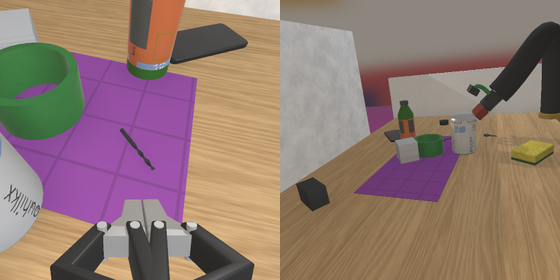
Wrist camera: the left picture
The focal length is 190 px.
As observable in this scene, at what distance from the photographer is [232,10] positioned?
538mm

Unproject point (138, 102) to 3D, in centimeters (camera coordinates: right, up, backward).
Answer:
(-0.1, 4.4, -22.2)

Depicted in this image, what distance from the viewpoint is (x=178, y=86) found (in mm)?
246

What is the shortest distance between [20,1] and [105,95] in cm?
31.0

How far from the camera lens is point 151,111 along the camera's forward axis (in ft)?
0.711

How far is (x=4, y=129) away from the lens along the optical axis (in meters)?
0.183

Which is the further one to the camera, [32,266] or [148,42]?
[148,42]

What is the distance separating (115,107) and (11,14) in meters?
0.156

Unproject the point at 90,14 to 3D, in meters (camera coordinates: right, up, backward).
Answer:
(-0.090, 0.229, -0.336)

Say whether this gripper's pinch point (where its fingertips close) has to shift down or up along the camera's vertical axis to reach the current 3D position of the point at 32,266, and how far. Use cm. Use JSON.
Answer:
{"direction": "down", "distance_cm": 4.7}

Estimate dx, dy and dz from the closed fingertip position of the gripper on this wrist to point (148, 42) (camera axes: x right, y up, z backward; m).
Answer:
(0.008, 0.148, -0.093)

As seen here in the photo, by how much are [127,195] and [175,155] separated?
0.062 meters

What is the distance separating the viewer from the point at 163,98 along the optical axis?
9.08 inches

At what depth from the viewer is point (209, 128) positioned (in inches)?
8.36

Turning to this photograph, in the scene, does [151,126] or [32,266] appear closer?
[32,266]

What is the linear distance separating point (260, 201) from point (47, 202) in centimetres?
18.3

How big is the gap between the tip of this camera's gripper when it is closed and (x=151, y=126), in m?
0.108

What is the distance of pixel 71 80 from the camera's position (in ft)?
0.535

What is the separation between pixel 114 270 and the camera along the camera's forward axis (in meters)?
0.131

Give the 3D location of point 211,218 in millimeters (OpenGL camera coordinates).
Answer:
(58, -64, -159)

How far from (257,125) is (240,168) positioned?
0.216 ft

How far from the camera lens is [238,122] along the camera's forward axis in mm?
222

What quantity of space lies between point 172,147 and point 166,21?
12.6 centimetres
